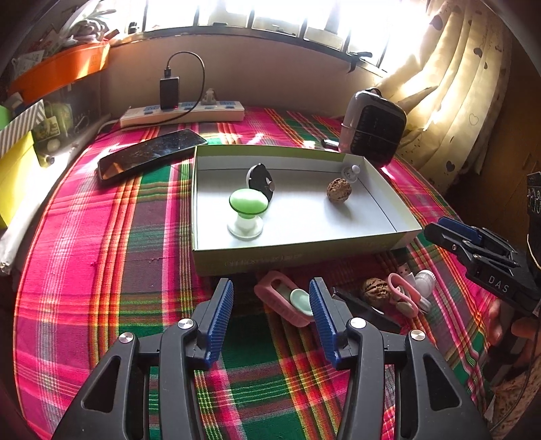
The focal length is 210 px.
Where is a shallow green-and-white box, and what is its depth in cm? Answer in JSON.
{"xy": [305, 228], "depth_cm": 20.8}
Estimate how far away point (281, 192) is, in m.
0.24
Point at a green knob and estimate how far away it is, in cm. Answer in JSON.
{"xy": [249, 202], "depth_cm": 16.9}
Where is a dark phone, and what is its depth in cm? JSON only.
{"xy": [130, 161], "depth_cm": 21.6}
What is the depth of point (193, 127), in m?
0.33
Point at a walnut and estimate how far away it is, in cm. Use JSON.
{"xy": [338, 190], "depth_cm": 22.9}
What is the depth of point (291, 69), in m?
0.43
